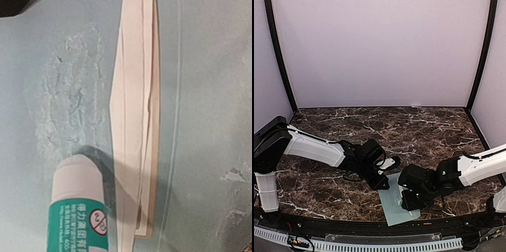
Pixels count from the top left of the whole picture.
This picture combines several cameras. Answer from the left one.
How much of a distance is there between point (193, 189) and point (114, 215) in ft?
0.126

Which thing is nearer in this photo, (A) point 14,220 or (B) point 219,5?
(B) point 219,5

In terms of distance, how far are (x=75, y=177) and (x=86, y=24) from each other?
63 millimetres

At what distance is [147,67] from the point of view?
10.3 cm

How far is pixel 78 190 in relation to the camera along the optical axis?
0.302ft

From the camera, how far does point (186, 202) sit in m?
0.112

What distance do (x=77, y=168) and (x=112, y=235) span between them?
0.044m

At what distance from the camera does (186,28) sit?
99 mm

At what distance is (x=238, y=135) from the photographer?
0.104 meters

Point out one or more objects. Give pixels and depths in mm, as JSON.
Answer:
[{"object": "white-and-green glue stick", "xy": [77, 211], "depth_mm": 86}]

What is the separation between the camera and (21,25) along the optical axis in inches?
4.14

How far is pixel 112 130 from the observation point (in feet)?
0.360

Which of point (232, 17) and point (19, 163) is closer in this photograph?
point (232, 17)

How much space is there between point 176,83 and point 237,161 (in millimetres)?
43

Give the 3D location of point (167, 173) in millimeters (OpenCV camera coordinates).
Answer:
(18, 20, 111)

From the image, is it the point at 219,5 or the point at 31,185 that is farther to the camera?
the point at 31,185

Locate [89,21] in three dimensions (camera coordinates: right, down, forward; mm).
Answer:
(-14, -44, 102)

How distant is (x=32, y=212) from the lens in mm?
123
